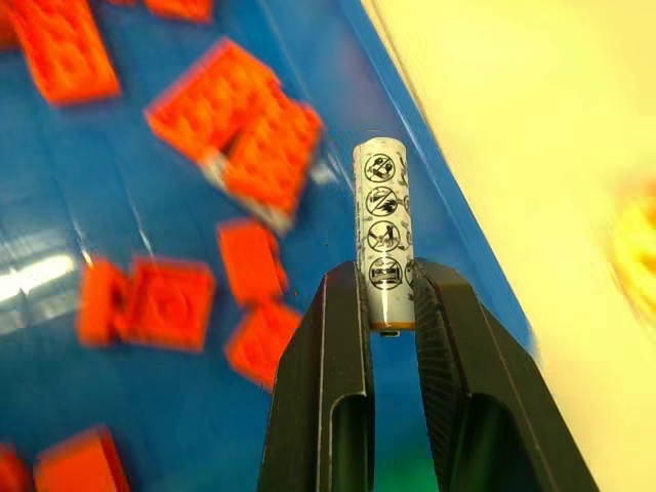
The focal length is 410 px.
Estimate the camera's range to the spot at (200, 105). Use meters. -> 0.189
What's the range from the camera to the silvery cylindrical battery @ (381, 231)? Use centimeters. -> 9.8
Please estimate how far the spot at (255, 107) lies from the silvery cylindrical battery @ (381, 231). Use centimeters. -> 12.5
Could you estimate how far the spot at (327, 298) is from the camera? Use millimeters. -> 77
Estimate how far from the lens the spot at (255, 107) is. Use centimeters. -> 19.5
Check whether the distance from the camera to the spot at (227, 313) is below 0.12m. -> No.
